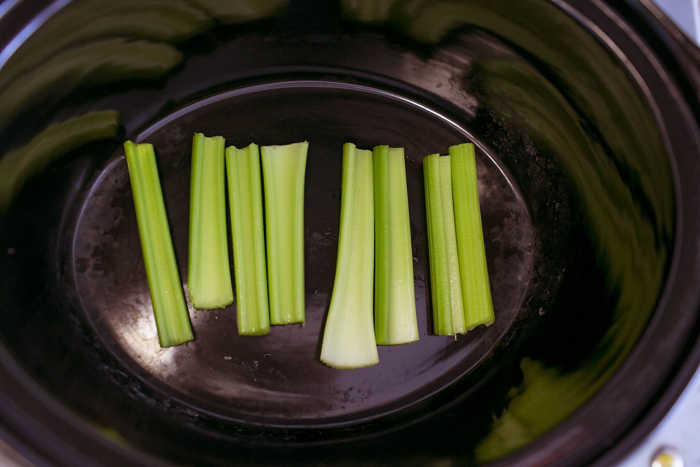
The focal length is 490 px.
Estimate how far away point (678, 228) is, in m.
0.20
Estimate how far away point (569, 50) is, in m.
0.23
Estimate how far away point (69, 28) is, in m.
0.22
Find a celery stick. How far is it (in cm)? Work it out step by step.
Location: (354, 271)
Edges: (348, 367), (358, 149)
Size in the image = √((358 − 348)² + (367 − 149)²) = 218 px
Physical size ≈ 11.2 cm
Distance from the camera = focal length × physical size / size in the image = 490 × 11.2 / 218 = 25.2 cm
